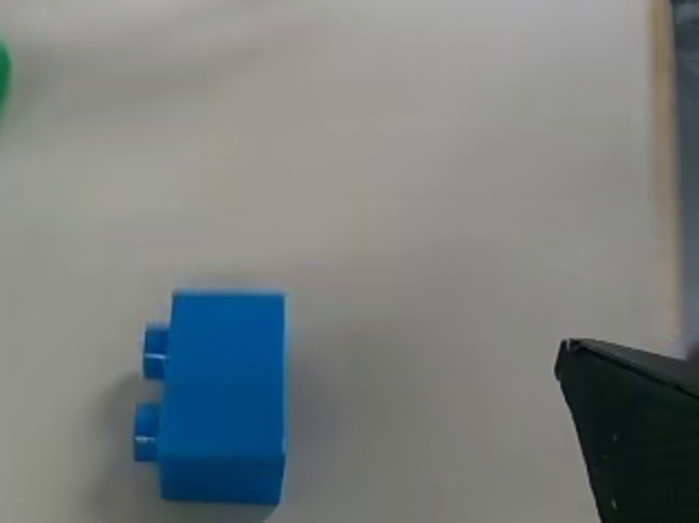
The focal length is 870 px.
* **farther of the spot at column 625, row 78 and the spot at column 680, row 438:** spot at column 625, row 78
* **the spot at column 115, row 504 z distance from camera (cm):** 13
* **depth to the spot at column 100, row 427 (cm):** 14
